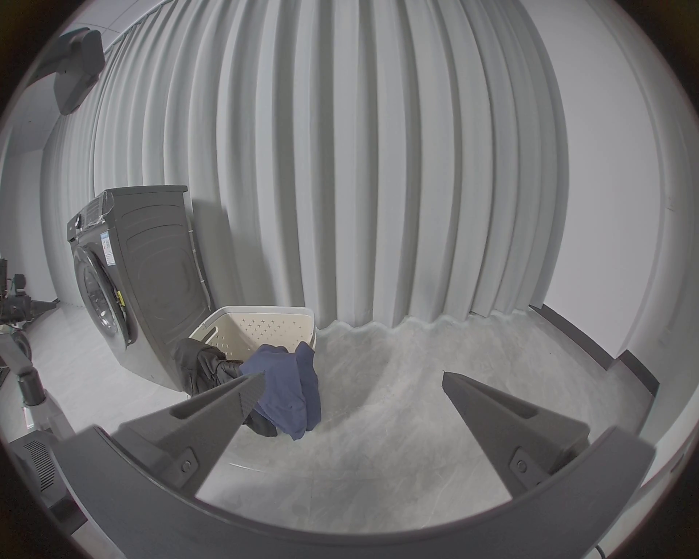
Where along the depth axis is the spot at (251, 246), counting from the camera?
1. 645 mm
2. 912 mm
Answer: 2. 912 mm
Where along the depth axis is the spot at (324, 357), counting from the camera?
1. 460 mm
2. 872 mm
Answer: 2. 872 mm
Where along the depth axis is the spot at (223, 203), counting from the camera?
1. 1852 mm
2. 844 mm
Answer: 2. 844 mm
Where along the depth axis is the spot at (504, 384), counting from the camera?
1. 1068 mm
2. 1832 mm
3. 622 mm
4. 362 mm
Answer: 3. 622 mm
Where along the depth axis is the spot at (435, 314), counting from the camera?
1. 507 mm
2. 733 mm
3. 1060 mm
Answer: 3. 1060 mm
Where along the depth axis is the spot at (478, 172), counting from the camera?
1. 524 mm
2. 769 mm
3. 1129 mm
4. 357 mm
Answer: 2. 769 mm
